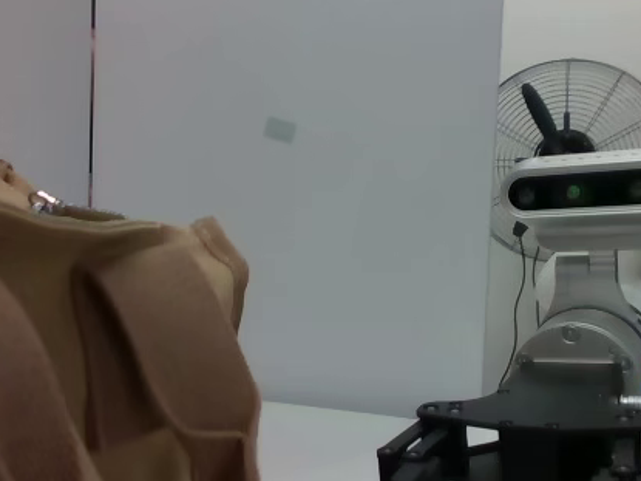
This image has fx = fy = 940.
**For this image, is the white pedestal fan at (578, 118) less than 2 m away from the camera? Write 1 for yes and 0 for no.**
0

**For this image, is the spot at (209, 115) less than 0.71 m away from the camera? Write 1 for yes and 0 for no.**
0

**For this image, is the spot at (288, 266) less than 2 m away from the camera? Write 1 for yes and 0 for no.**
1

